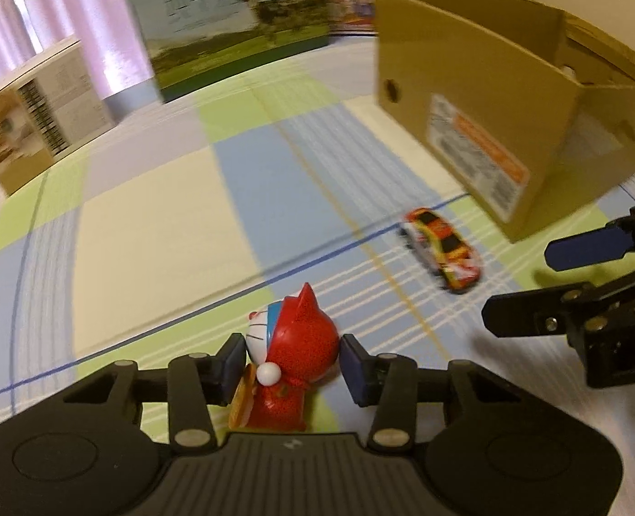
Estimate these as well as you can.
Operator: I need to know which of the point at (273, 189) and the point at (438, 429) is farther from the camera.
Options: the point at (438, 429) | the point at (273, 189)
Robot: the point at (273, 189)
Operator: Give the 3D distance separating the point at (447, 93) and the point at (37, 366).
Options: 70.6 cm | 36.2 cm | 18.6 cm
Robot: 36.2 cm
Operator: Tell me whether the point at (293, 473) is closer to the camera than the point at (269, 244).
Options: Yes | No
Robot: Yes
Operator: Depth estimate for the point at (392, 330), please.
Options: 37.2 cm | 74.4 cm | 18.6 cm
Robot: 18.6 cm
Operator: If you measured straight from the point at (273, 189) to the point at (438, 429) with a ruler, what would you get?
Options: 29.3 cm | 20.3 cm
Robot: 20.3 cm
